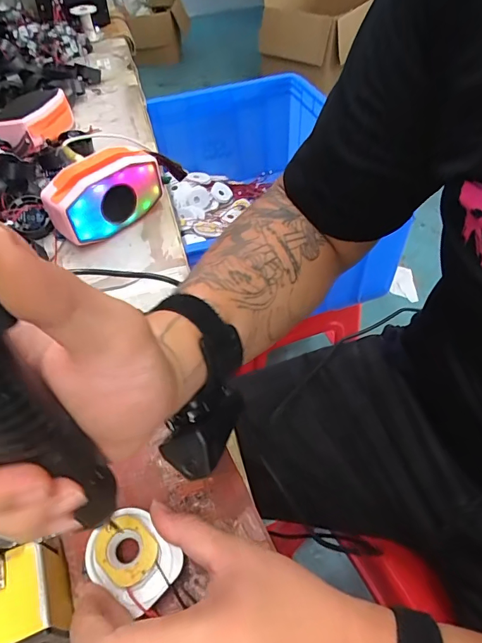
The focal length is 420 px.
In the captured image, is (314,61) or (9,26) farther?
(314,61)

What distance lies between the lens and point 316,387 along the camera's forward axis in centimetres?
45.4

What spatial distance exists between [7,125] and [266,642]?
2.404 feet

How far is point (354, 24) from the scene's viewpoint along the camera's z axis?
2016 mm

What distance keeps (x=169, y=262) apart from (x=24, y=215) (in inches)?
7.60

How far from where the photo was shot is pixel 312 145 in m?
0.328

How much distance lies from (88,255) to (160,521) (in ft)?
1.184

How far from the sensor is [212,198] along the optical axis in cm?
94.0

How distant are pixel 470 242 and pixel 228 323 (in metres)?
0.158

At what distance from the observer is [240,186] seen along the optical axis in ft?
3.236

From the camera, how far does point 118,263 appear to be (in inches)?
20.04

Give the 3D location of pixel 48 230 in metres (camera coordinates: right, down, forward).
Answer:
(-0.256, -0.121, 0.552)

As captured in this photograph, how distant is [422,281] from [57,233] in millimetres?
1168

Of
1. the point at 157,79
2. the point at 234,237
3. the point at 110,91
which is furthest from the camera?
the point at 157,79

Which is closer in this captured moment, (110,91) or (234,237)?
(234,237)

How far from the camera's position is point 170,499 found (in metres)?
0.305

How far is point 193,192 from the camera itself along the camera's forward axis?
0.914m

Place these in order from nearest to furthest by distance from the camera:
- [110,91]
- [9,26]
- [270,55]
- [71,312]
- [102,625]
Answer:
[71,312] → [102,625] → [110,91] → [9,26] → [270,55]

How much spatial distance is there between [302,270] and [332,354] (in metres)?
0.210

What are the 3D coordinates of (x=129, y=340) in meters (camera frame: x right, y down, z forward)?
(-0.042, 0.007, 0.157)

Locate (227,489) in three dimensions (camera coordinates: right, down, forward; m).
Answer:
(-0.010, 0.124, 0.307)

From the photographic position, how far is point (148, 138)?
710 mm

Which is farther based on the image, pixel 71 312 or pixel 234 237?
pixel 234 237
